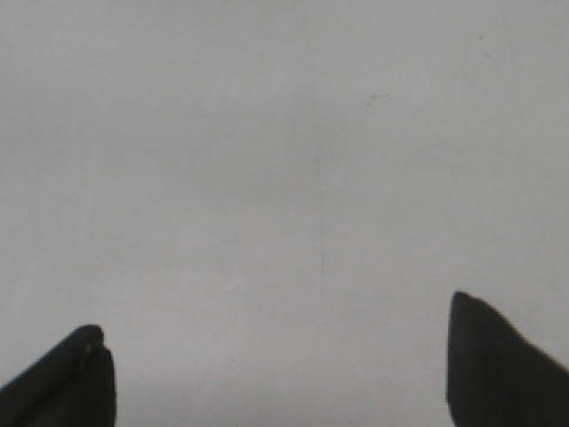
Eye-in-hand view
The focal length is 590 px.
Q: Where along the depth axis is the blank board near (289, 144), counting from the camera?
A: approximately 306 mm
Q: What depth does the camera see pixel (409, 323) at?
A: approximately 345 mm
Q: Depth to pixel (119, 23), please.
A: approximately 286 mm
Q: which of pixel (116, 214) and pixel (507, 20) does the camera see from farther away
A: pixel (116, 214)
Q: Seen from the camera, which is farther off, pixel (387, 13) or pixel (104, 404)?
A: pixel (387, 13)
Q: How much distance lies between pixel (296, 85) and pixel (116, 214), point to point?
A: approximately 123 mm
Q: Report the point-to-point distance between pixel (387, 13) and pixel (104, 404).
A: approximately 227 mm
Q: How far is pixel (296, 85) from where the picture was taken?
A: approximately 293 mm
